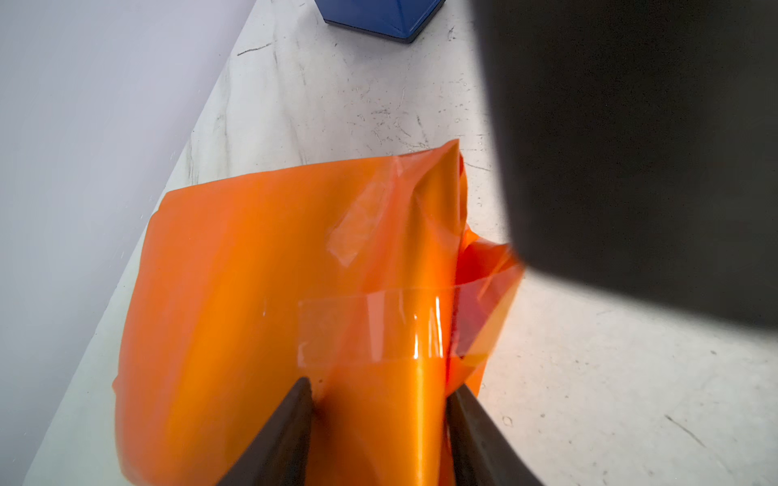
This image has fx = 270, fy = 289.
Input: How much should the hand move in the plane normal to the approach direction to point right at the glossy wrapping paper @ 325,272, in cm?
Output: 2.3 centimeters left / 2.7 centimeters up
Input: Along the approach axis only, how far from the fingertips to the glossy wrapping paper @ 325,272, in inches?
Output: Approx. 1.3 inches
